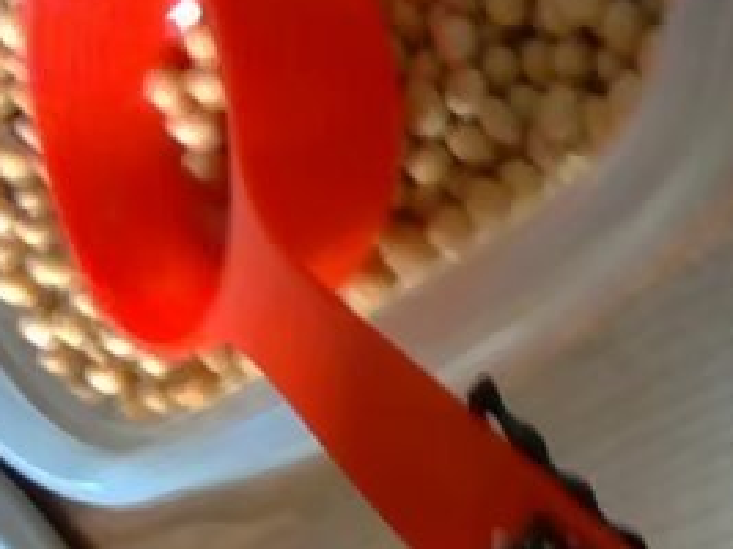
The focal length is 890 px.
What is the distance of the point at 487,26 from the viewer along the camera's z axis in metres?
0.123

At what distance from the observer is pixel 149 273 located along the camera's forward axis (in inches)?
5.53

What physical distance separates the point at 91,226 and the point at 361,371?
71 mm

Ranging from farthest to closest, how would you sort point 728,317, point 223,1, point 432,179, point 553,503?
1. point 728,317
2. point 432,179
3. point 223,1
4. point 553,503

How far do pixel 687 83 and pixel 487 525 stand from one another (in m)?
0.046

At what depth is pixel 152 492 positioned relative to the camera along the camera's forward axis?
0.491ft

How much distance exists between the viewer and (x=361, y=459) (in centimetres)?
9.0

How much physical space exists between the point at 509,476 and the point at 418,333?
0.035 m

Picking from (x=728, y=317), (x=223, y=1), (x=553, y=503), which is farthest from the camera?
(x=728, y=317)

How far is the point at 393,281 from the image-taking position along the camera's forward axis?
0.433 ft

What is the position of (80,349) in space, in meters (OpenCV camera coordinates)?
(-0.047, 0.013, 0.164)

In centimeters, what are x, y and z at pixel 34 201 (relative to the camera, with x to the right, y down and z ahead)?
(-5.5, -1.2, 16.8)

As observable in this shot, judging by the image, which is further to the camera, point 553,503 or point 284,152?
point 284,152

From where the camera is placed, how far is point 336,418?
0.092 meters

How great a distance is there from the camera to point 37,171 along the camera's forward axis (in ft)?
0.551

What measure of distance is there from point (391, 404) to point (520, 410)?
108mm

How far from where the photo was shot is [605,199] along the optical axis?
0.291 feet

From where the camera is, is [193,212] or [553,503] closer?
[553,503]

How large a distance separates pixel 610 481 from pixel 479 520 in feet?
0.354

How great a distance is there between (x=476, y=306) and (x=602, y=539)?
0.036 m

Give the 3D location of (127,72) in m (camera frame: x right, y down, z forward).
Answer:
(-0.034, -0.030, 0.145)

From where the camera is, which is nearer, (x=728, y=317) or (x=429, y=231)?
(x=429, y=231)

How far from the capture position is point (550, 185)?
120 mm
